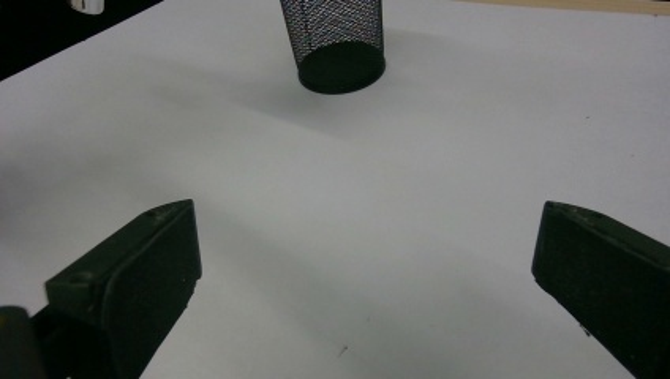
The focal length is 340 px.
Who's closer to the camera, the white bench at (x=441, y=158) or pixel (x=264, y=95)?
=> white bench at (x=441, y=158)
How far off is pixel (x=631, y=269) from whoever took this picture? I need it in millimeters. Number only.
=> 63
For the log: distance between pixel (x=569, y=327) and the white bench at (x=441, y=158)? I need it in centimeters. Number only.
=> 12
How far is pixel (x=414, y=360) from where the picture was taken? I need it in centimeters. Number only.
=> 16
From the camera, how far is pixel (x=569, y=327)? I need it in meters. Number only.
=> 0.15
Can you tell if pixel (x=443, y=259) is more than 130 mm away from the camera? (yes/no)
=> Yes.
